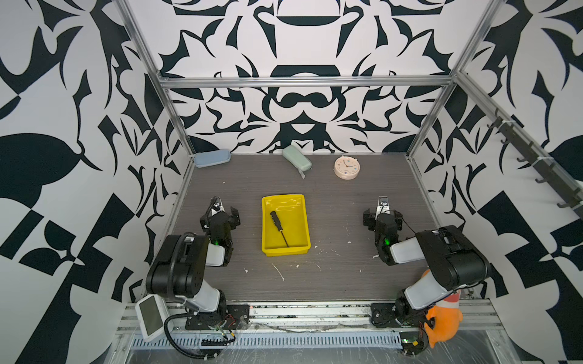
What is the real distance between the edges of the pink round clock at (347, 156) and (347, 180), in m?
0.134
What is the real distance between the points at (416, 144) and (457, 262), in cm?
86.4
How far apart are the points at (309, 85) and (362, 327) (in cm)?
92.3
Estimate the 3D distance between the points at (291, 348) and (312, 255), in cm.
30.3
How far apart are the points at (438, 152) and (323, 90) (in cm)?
59.9
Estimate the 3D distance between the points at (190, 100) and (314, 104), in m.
0.561
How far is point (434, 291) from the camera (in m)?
0.543
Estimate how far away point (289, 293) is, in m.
0.803
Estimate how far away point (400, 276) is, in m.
0.832
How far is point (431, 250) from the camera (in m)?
0.503
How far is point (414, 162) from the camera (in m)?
1.266
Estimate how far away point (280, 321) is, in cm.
74.5
